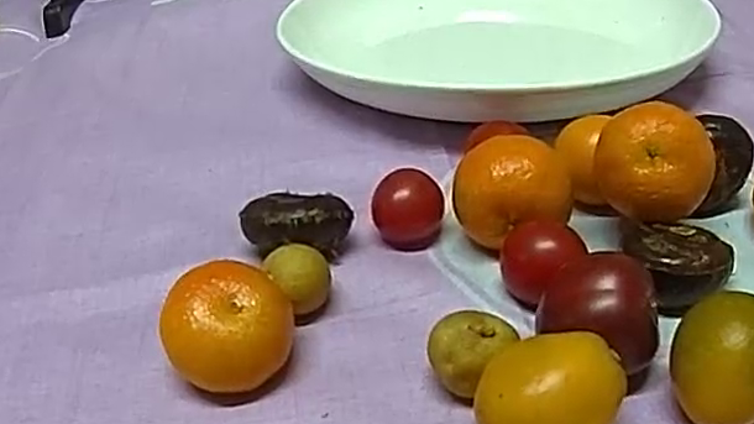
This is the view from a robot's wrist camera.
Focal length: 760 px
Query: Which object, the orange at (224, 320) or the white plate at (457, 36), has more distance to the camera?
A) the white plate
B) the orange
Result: A
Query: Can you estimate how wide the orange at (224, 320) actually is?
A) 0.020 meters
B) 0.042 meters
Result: B
